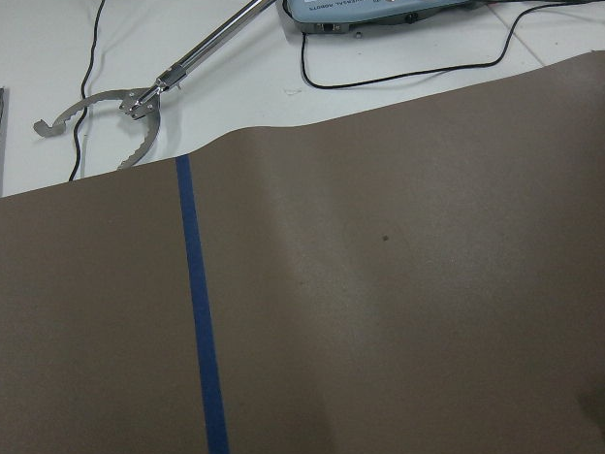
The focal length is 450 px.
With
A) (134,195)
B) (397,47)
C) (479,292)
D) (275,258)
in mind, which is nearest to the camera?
(479,292)

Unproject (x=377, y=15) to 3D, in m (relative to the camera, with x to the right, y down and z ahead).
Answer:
(0.095, -0.268, 0.570)

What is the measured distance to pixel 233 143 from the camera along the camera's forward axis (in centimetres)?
34.1

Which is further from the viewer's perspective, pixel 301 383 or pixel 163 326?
pixel 163 326

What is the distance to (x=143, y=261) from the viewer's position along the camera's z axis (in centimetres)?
29.3

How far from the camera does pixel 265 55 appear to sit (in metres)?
0.583

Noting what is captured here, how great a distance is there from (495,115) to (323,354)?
22.4cm

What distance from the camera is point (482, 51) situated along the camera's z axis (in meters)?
0.552

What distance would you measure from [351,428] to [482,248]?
132mm

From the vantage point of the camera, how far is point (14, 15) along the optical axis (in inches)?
27.53

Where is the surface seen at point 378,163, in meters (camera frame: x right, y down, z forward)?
(0.054, -0.045, 0.323)

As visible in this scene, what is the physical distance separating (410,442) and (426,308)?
72 mm

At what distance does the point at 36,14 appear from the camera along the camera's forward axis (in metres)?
0.695

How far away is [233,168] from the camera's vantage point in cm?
33.1

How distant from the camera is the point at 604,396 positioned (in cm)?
22.2

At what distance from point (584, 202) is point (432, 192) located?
0.309ft

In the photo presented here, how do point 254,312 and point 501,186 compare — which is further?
point 501,186

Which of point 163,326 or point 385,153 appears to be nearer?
point 163,326

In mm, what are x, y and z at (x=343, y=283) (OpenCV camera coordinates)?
(25, 34, 271)

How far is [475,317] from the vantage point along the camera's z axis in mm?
251

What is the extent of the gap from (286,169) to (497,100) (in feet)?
0.568

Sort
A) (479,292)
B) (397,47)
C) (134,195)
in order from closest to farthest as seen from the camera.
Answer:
1. (479,292)
2. (134,195)
3. (397,47)

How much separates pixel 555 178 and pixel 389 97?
0.257 m
